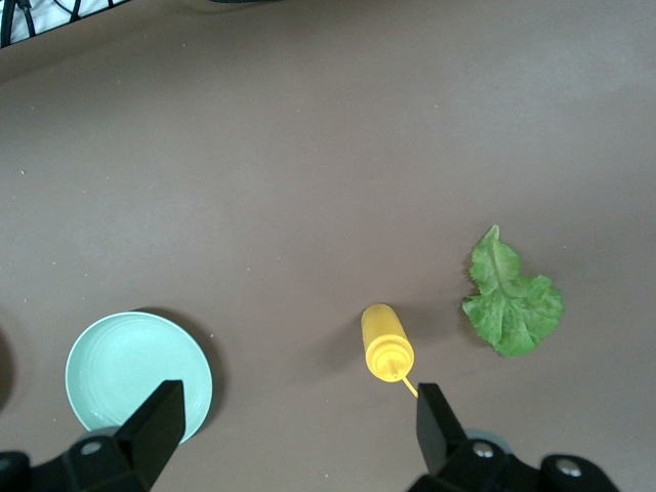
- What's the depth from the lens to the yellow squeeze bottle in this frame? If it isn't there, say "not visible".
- about 0.388 metres
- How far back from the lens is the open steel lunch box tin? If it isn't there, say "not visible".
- not visible
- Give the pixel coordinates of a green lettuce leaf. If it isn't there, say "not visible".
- (509, 300)
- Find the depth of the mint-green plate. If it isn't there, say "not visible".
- about 0.540 metres
